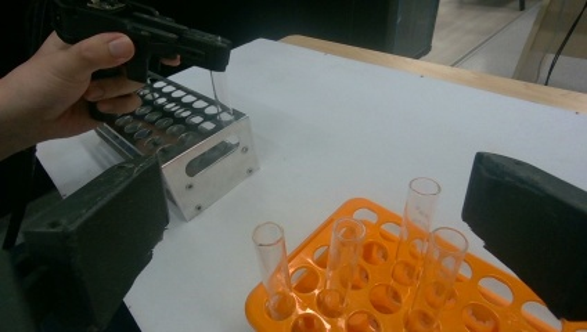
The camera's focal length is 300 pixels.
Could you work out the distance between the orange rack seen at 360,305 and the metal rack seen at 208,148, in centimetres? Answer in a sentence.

Measured in 3D, the distance from the orange rack seen at 360,305 to the metal rack seen at 208,148 is 19.0 cm.

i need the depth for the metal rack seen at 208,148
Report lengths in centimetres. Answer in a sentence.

The distance between the lens and the metal rack seen at 208,148 is 28.5 cm.

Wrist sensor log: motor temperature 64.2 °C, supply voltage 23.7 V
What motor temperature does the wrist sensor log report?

The motor temperature is 64.2 °C.

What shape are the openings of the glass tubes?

The openings of the glass tubes are round.

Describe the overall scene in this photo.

Two racks stand on a pale tabletop, one orange and one metal, with several clear glass tubes standing in the orange one. At the upper left, a hand holds a black device near the metal rack. Two dark gripper jaws show at the left and right edges.

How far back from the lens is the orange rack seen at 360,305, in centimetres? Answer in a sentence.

The camera sees the orange rack seen at 360,305 at a depth of 17.6 cm.

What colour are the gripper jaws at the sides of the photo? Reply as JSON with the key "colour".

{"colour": "black"}

